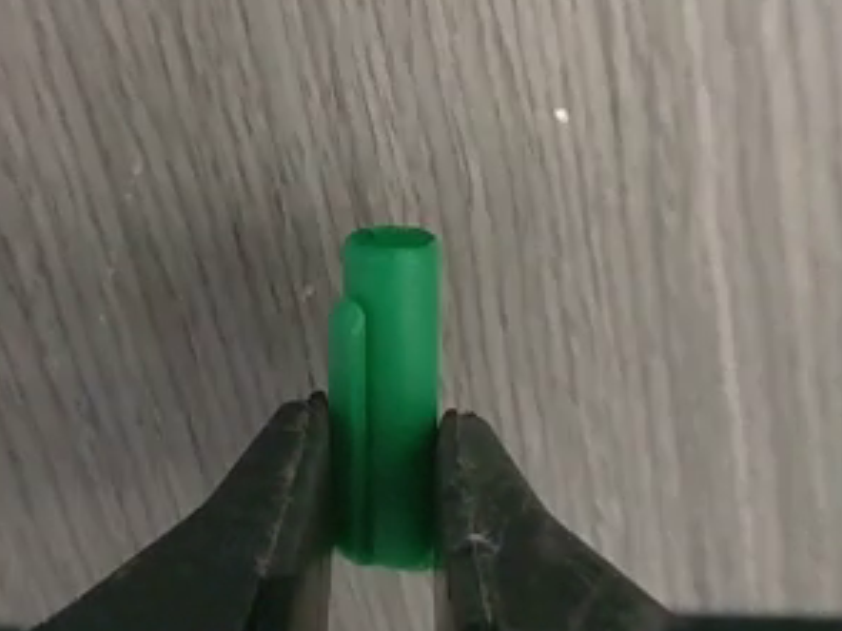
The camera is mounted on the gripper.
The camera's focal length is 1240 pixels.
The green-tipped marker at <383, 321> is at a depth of 13.6 cm.
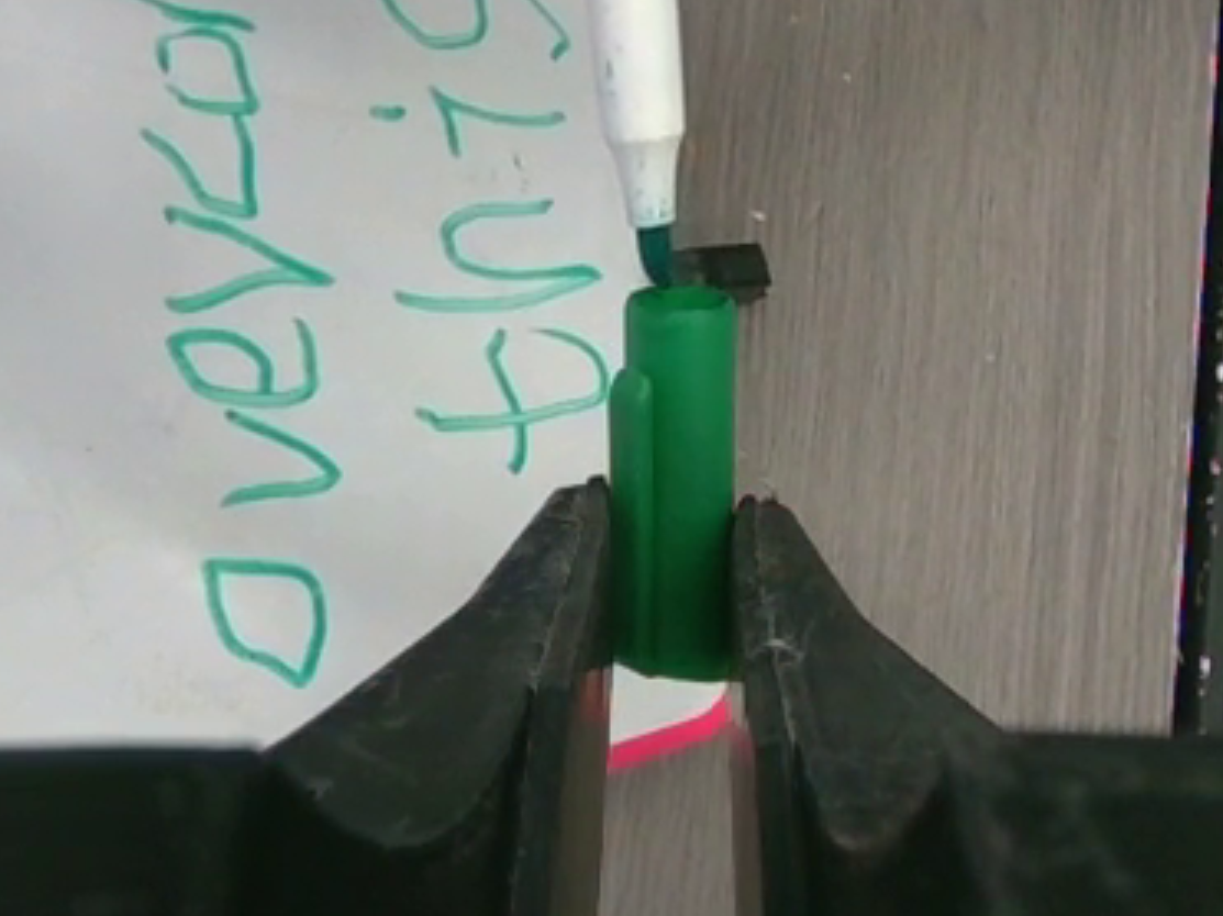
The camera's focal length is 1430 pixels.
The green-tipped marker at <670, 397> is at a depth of 13.6 cm.
